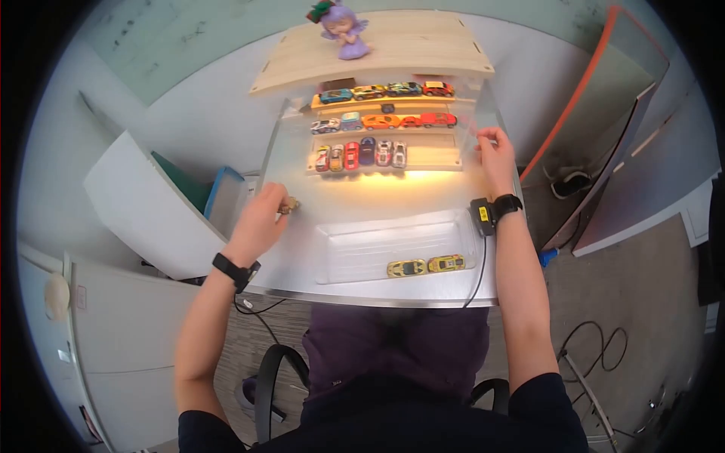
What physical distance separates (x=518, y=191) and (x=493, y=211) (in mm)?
106

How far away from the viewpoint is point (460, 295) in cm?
38.6

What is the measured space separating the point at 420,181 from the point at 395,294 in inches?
8.94

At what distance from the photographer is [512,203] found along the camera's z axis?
1.140 ft

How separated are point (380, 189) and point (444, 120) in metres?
0.19

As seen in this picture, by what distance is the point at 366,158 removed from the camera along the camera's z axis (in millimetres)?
452

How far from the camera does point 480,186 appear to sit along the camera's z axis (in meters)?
0.44

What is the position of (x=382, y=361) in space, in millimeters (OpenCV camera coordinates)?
(20, 273, 431)

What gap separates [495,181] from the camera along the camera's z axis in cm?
37.3

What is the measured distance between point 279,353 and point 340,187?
40.8cm

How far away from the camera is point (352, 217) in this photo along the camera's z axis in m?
0.46

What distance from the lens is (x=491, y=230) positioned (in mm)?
374

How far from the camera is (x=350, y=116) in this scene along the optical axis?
16.44 inches

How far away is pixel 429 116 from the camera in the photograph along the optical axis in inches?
16.00

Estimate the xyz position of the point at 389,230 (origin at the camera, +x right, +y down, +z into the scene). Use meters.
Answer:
(0.030, -0.001, 0.427)

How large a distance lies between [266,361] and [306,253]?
28.3 centimetres

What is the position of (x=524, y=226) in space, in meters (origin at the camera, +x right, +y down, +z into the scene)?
(0.259, -0.007, 0.340)

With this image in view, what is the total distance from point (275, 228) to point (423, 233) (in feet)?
0.86
